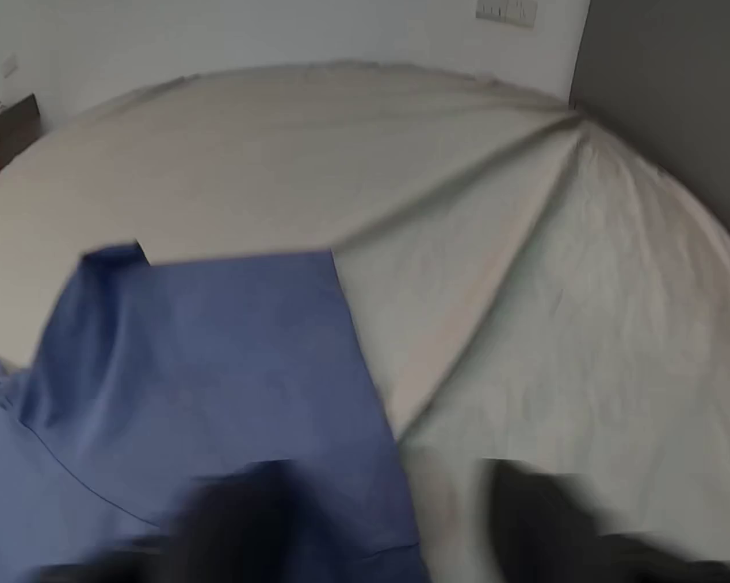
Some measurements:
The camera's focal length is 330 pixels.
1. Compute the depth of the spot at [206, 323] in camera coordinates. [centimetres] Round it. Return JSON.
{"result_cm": 21}
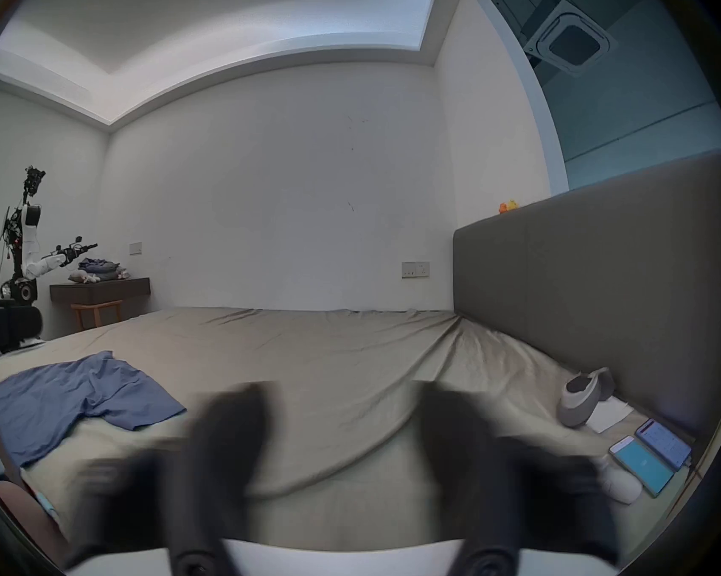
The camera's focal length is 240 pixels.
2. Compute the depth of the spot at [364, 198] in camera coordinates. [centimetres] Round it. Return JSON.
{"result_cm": 141}
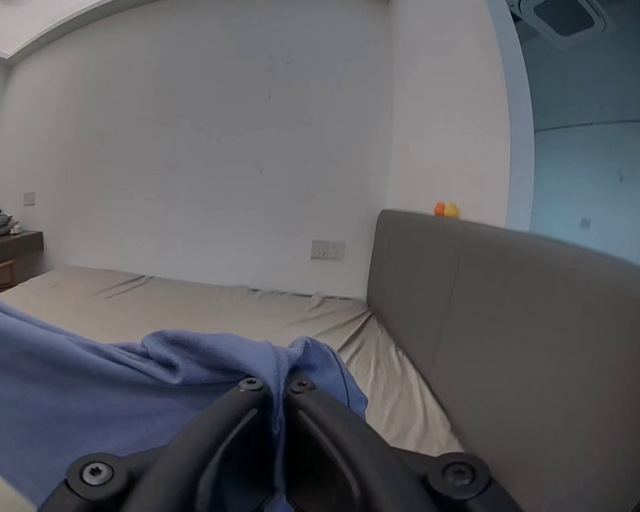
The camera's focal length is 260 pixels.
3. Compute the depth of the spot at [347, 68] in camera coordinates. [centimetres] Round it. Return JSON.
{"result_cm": 116}
